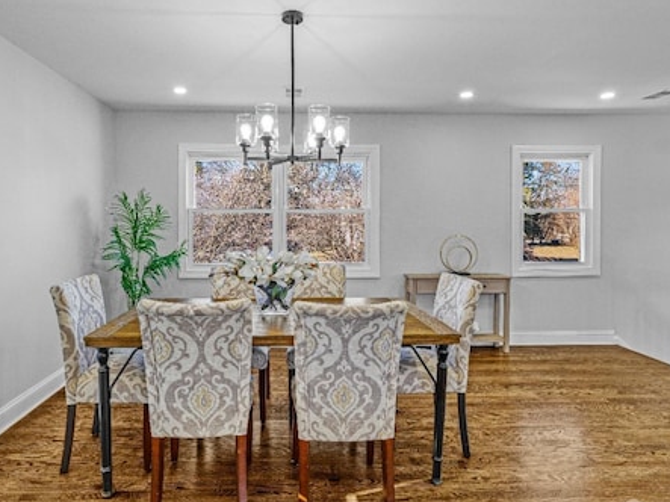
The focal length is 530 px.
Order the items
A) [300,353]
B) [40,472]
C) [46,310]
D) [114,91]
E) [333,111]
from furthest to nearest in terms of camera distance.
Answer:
[333,111], [114,91], [46,310], [40,472], [300,353]

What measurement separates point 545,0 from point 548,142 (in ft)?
10.6

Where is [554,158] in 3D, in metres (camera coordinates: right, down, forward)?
(2.36, -1.02, 5.89)

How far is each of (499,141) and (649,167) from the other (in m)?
1.64

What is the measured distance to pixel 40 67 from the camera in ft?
11.8

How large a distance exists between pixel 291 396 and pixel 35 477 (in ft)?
4.41

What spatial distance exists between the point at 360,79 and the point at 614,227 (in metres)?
3.42

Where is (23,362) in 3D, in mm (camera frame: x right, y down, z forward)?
(-2091, 744, 3472)

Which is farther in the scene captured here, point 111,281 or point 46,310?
point 111,281

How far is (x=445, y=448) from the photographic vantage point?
3154 millimetres

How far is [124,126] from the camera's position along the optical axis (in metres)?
5.24

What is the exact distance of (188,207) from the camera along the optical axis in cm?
539

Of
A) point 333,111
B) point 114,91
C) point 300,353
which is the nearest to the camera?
point 300,353

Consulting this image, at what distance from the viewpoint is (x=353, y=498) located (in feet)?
8.42

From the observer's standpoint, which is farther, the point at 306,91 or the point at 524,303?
the point at 524,303

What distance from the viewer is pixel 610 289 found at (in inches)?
233

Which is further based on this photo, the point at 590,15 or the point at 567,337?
the point at 567,337

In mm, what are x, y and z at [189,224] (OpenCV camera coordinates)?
(-1513, -278, 5423)

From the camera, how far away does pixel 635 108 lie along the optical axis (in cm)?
547

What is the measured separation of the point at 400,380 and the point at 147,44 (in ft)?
8.41

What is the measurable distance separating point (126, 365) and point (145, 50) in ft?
6.81

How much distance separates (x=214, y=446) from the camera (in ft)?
10.1

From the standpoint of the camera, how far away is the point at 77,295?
2893mm
